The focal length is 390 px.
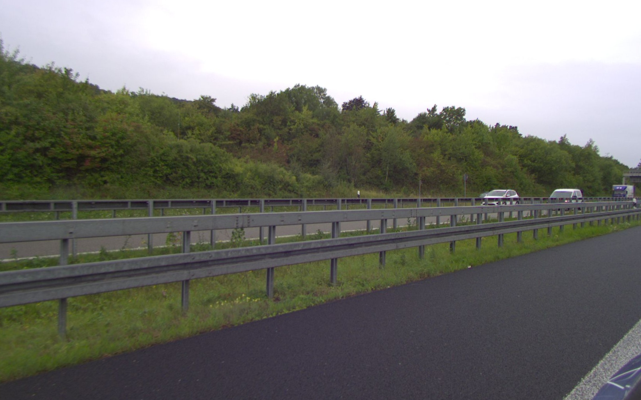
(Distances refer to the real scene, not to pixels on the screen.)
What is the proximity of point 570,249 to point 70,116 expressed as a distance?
68.8 ft

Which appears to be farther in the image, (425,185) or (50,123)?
(425,185)

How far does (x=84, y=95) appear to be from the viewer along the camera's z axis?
19.9m

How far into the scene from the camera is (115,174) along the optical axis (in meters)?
19.7

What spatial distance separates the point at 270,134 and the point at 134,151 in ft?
114

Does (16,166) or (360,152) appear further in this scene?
(360,152)

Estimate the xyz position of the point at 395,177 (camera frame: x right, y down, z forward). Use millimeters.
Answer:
(11305, -3308, 58605)

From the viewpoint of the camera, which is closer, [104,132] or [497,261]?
[497,261]

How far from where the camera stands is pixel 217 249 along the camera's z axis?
8.40 m

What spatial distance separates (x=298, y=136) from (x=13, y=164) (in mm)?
44027

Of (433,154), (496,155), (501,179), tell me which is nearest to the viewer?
(433,154)

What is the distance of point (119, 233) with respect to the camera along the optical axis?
164 inches

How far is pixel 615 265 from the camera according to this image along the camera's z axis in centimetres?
811

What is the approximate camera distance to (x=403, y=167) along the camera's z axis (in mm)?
57984

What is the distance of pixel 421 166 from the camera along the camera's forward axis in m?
61.4

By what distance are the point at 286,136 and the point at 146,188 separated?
39432mm

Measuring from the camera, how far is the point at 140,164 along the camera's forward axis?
2076cm

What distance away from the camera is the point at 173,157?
69.7ft

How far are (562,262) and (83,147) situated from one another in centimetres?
1961

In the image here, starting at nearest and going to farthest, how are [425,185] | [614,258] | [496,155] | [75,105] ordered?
[614,258]
[75,105]
[425,185]
[496,155]

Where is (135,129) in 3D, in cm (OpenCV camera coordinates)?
(-1007, -371, 2071)

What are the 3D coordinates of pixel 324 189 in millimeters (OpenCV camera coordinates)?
(310, -775, 28757)

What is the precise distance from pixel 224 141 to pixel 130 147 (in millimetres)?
34744
